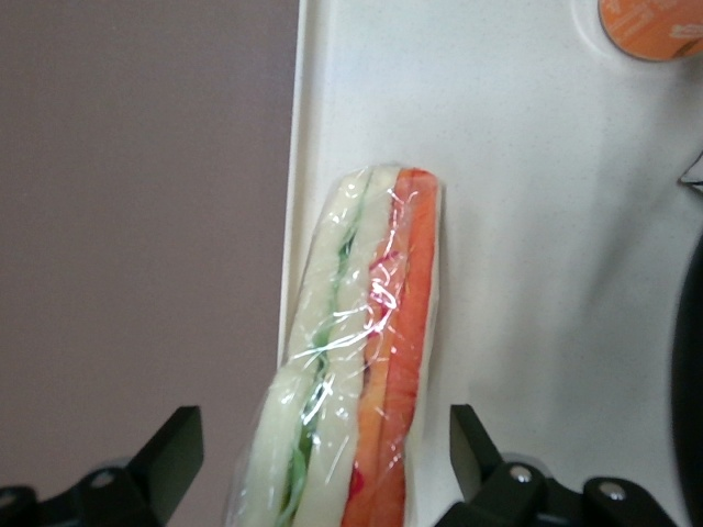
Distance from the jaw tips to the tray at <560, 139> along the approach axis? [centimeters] It's 3.3 centimeters.
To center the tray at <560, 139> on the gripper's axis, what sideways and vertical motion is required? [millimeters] It's 94 millimeters right and 102 millimeters up.
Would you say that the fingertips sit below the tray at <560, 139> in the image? Yes.
